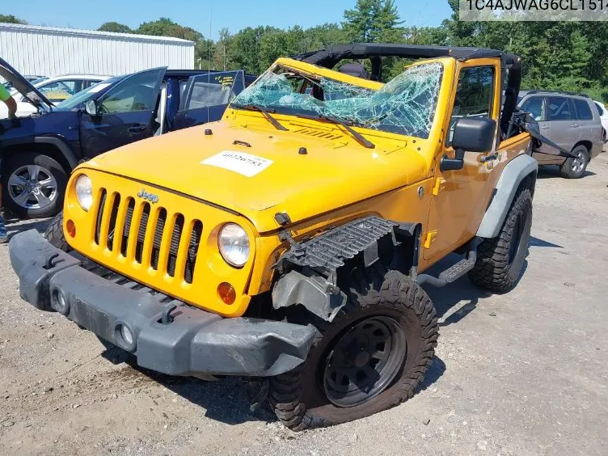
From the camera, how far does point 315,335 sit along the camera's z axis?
2.65m

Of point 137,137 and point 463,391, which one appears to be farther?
point 137,137

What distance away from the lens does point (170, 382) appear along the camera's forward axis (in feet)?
11.9

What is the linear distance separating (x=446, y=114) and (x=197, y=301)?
2079 mm

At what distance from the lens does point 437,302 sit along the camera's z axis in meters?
5.14

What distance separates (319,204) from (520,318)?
2.90 metres

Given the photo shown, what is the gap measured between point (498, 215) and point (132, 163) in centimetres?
296

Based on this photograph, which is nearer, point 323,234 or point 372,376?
point 323,234

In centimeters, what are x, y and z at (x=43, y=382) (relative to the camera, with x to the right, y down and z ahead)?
(-165, 98, 353)

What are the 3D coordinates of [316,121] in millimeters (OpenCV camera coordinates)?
(90, -758, 3987)

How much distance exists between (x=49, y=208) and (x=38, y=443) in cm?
465

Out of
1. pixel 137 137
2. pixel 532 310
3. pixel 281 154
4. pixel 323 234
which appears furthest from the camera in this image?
pixel 137 137

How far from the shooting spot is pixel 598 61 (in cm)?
3937

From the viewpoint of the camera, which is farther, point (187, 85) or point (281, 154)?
point (187, 85)

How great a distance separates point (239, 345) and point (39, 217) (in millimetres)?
5465

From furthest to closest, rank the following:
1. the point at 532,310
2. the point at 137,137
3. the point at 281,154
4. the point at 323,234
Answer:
the point at 137,137
the point at 532,310
the point at 281,154
the point at 323,234

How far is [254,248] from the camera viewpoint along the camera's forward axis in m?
2.59

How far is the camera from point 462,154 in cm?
382

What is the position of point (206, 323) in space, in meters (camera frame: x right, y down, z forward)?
(-0.46, 0.45, 2.62)

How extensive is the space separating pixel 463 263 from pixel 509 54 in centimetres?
183

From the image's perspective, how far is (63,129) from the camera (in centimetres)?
701

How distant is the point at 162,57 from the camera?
28.0 m

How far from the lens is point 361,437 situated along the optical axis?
3.17 meters
